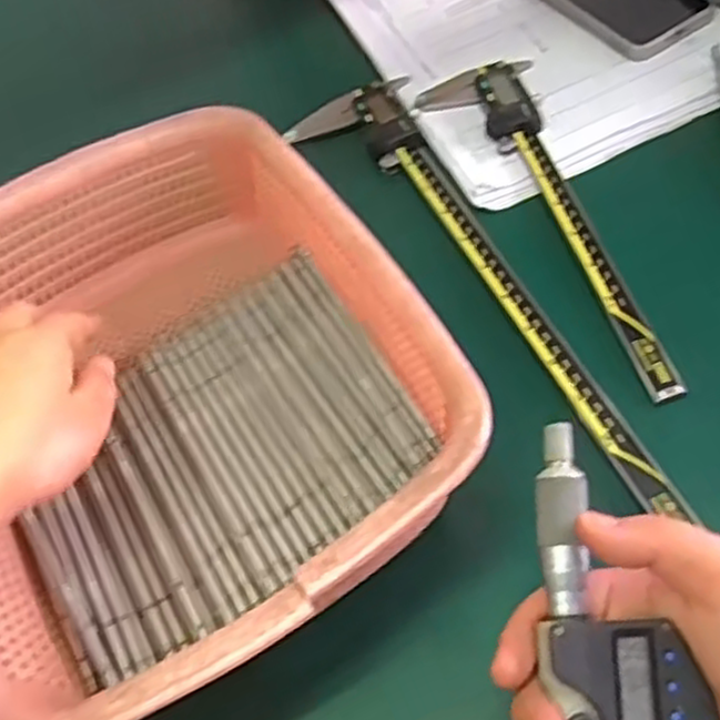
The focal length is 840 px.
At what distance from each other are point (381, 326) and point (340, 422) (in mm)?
50

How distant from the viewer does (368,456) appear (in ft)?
1.221

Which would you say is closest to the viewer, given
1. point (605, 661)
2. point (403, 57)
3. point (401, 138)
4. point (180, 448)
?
point (605, 661)

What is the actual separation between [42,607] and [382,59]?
40.6 cm

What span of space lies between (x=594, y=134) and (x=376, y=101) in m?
0.141

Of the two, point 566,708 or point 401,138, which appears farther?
point 401,138

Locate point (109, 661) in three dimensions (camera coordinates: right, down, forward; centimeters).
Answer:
(-10.0, 12.3, 36.1)

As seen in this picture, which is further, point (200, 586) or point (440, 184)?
point (440, 184)

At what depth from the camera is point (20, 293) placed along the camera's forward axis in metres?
0.497

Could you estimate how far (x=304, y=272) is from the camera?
45.1 cm

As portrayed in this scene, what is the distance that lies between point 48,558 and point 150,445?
0.065 m

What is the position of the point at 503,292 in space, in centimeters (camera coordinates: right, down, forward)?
(7.8, -3.7, 44.7)

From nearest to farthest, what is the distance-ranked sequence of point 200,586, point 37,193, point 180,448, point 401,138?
1. point 200,586
2. point 180,448
3. point 37,193
4. point 401,138

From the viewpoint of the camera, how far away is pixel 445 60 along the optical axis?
0.570m

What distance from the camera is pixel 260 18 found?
85.5cm

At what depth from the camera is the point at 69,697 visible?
35.4cm

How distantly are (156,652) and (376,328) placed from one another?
0.168 m

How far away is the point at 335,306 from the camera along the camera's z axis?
425mm

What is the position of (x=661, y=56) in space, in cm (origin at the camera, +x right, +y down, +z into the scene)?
(19.6, -19.7, 51.6)

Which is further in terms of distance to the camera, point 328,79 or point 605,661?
point 328,79

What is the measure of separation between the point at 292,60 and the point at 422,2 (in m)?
0.280

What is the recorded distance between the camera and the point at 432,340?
360mm

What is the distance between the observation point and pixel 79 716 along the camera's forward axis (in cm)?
30.5
